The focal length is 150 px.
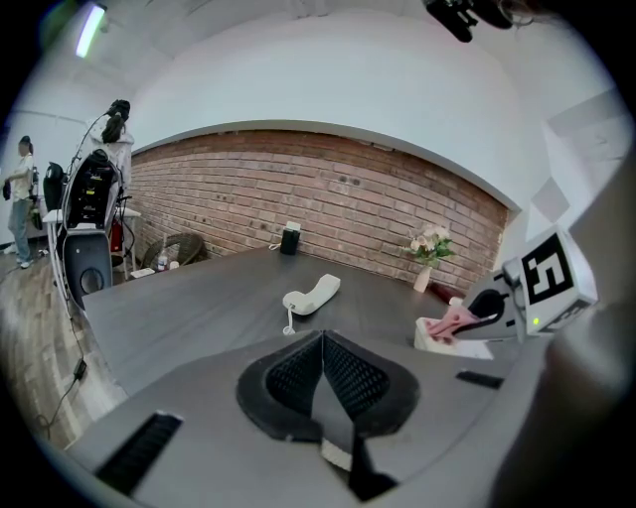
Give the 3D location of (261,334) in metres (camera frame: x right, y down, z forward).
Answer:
(-0.091, 0.122, 0.205)

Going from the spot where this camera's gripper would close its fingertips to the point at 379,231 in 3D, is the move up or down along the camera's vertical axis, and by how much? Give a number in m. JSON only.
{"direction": "up", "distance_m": 0.179}

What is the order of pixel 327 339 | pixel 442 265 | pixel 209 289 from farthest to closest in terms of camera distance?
pixel 442 265
pixel 209 289
pixel 327 339

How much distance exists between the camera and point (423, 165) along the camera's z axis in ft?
2.147

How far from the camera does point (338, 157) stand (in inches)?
28.41

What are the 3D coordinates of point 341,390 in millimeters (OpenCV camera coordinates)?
(13, 88, 77)

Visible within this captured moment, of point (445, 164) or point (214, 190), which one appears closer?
point (445, 164)

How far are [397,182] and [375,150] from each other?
0.701 feet

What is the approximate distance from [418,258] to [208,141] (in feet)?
5.242

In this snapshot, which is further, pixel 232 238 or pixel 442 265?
pixel 232 238

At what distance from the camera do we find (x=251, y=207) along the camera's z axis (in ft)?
2.747

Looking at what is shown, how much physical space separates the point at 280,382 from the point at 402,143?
88.1cm

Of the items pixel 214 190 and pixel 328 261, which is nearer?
pixel 328 261

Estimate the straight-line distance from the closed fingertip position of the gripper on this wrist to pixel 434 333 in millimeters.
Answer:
192

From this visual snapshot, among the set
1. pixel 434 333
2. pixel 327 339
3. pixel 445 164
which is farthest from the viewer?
pixel 445 164

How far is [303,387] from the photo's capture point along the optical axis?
0.251 feet

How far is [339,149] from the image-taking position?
2.337 ft

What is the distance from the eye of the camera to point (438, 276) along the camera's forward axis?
2.429ft

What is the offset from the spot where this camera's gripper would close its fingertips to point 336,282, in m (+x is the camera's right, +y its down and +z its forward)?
(0.033, 0.019, 0.284)

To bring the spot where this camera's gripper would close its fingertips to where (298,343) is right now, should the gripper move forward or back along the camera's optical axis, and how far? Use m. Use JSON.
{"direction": "back", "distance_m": 0.025}

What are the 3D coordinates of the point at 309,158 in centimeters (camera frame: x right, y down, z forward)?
(-6.4, -54.2, 74.4)

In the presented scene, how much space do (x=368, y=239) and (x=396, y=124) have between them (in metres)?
0.598

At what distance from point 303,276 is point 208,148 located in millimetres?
1222

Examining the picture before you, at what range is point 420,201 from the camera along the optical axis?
696 millimetres

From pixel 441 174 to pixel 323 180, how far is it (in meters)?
0.677

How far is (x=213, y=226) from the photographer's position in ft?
2.945

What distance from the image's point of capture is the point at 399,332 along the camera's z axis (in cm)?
28.9
